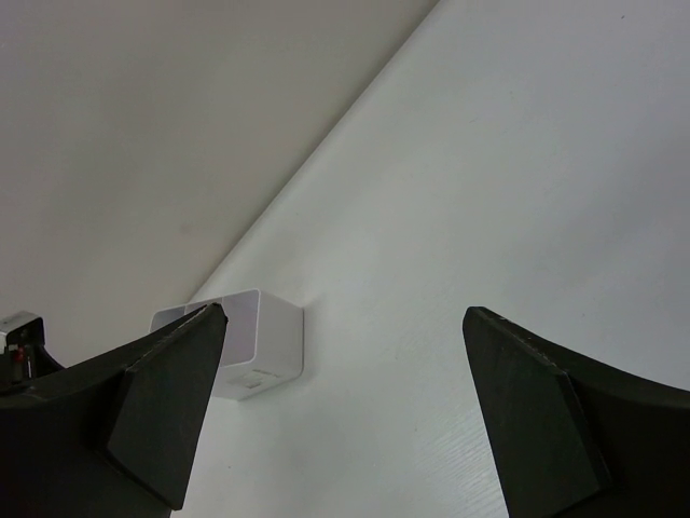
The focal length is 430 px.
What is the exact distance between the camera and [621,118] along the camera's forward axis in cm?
33.8

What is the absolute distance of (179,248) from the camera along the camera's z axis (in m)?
0.747

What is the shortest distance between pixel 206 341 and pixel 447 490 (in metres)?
0.273

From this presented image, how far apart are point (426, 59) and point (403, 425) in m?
0.461

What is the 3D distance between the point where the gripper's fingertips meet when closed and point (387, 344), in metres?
0.286

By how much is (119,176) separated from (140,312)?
29.3 centimetres

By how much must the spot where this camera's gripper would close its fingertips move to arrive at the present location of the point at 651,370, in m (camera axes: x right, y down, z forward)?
(0.192, 0.049, 0.111)

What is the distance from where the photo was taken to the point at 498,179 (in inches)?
15.86

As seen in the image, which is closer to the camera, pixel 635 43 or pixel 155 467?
pixel 155 467

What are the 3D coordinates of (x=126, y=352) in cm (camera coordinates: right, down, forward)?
(-5.1, 2.2, 10.0)

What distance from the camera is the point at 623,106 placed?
340 mm

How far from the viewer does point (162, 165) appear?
0.642 meters

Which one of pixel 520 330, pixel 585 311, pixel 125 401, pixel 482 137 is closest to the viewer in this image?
pixel 125 401

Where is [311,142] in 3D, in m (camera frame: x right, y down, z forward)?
(-0.049, -0.187, 0.697)

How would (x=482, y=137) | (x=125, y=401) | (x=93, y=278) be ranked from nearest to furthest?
(x=125, y=401)
(x=482, y=137)
(x=93, y=278)

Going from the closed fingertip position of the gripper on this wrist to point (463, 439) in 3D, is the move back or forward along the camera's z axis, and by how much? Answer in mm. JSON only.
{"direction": "forward", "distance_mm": 180}

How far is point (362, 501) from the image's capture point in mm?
372

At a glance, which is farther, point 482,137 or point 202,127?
point 202,127

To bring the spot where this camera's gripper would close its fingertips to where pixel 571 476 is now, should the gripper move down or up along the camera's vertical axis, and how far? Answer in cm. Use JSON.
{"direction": "down", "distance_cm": 2.0}

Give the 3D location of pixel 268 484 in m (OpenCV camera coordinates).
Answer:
(-0.080, 0.251, 0.467)

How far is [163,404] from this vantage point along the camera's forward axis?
10.2 centimetres

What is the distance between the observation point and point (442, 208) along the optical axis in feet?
1.447

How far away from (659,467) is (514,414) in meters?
0.049

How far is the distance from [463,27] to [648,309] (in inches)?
16.66

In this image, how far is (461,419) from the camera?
1.104ft

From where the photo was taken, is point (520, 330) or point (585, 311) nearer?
point (520, 330)

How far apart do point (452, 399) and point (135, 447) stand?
0.303 metres
